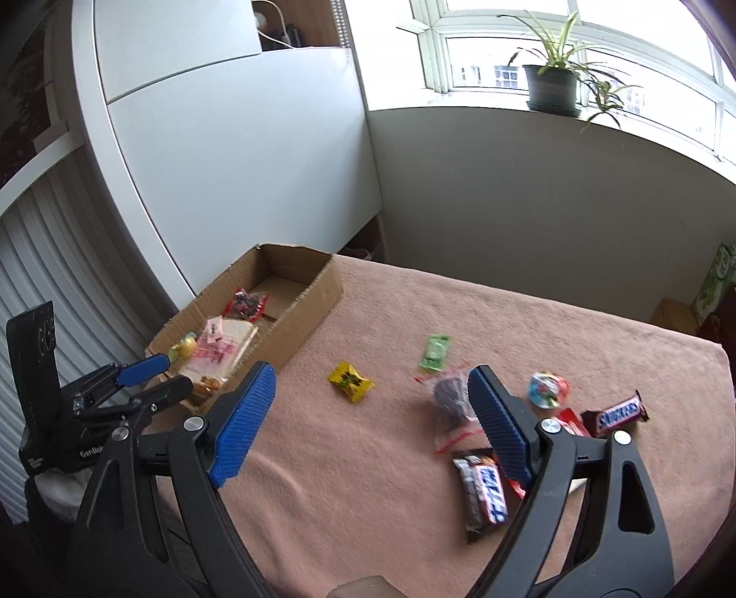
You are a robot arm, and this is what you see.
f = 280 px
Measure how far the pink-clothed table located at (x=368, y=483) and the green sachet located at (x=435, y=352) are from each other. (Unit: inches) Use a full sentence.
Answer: A straight line from the pink-clothed table located at (x=368, y=483) to the green sachet located at (x=435, y=352) would be 6.0 in long.
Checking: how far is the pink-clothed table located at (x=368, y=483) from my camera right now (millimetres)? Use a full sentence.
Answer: From the viewpoint of this photo, the pink-clothed table located at (x=368, y=483) is 202 mm away.
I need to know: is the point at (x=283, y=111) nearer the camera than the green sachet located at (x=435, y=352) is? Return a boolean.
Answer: false
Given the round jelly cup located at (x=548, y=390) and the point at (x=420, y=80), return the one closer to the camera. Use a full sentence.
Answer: Of the round jelly cup located at (x=548, y=390) and the point at (x=420, y=80), the camera is closer to the round jelly cup located at (x=548, y=390).
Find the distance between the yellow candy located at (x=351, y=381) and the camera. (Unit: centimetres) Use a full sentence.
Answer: The estimated depth of the yellow candy located at (x=351, y=381) from the camera is 27.8 cm.
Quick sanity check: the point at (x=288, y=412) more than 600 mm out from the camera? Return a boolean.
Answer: false
